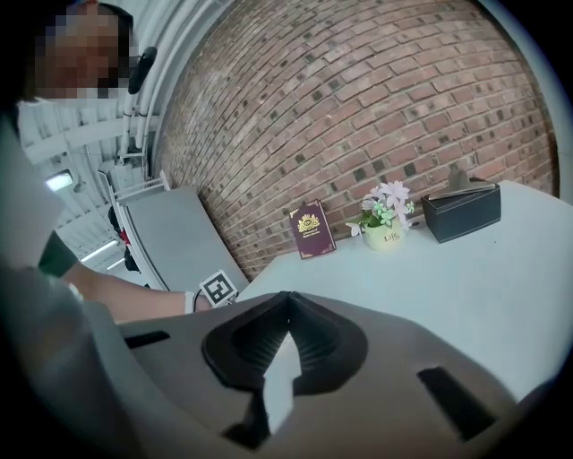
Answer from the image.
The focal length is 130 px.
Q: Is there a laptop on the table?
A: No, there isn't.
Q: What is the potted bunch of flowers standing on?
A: It is standing on a white tabletop.
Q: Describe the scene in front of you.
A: You are facing a white table set against a brick wall, with a maroon booklet bearing a gold emblem, a small pot of pink and white flowers, and a dark box along its far side. A person's arm reaches in from the left near a black-and-white square marker. Your dark gripper is in the foreground, and a white ceiling with pipes and lights is visible at the upper left.
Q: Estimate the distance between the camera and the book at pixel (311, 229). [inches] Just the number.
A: 21.8
